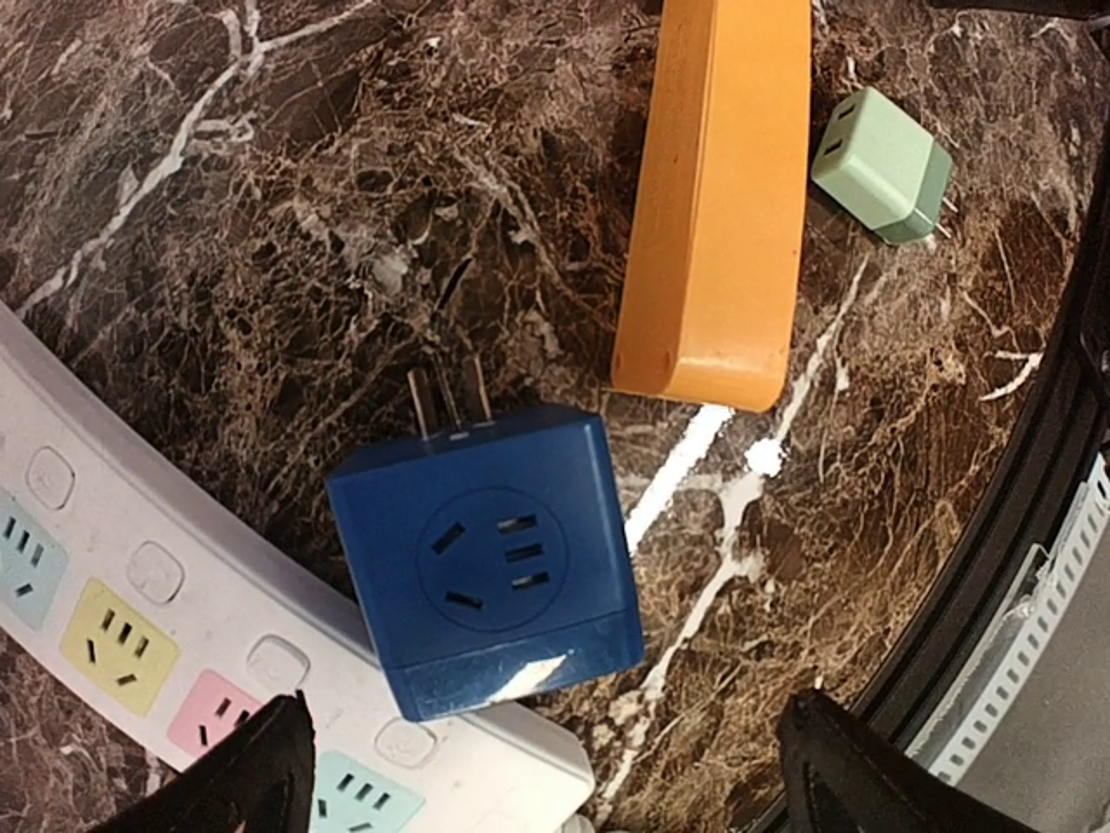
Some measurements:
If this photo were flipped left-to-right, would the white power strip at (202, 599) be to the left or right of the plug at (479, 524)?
Right.

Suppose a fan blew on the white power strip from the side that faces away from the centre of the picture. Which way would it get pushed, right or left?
Right.

